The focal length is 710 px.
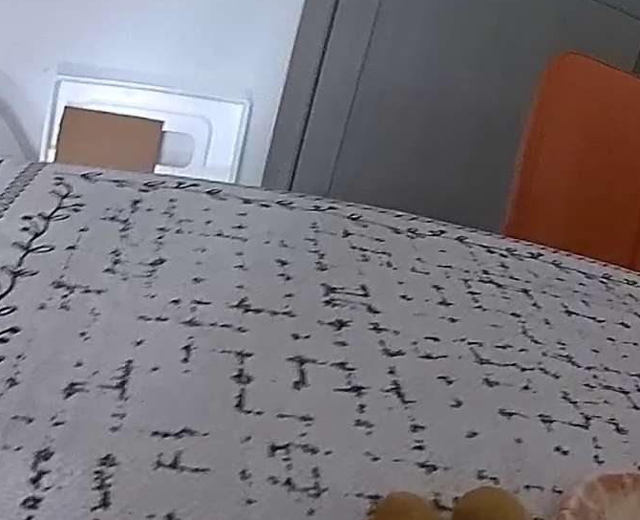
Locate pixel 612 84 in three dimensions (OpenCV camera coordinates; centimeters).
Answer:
(33.7, -21.8, 77.0)

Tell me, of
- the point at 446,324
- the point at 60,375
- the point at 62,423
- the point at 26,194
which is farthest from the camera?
the point at 26,194

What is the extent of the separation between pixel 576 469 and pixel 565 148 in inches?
20.14

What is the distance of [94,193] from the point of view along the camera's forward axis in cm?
41.6

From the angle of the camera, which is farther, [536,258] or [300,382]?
[536,258]

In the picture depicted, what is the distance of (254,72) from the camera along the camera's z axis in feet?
5.268

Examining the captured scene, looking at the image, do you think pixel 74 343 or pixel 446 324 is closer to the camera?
pixel 74 343

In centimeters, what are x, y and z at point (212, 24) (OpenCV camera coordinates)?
(-24.0, -54.3, 155.0)

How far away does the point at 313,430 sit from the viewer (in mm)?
247

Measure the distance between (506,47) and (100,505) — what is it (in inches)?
64.08

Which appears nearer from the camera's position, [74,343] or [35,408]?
[35,408]

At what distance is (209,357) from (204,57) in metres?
1.414

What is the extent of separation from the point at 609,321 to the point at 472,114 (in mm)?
1334

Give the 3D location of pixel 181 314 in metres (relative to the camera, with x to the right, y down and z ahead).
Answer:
(-0.060, 0.023, 0.305)

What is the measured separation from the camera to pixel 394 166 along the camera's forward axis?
5.600ft

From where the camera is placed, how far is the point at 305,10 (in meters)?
1.542

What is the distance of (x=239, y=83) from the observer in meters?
1.614

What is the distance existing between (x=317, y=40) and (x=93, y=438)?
1.470m

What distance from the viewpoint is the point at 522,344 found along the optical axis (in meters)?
0.353

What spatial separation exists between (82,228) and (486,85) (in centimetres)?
144.9

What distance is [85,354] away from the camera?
26.3 cm

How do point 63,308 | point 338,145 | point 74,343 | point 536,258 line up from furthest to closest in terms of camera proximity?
point 338,145
point 536,258
point 63,308
point 74,343

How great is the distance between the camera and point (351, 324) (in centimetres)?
33.2
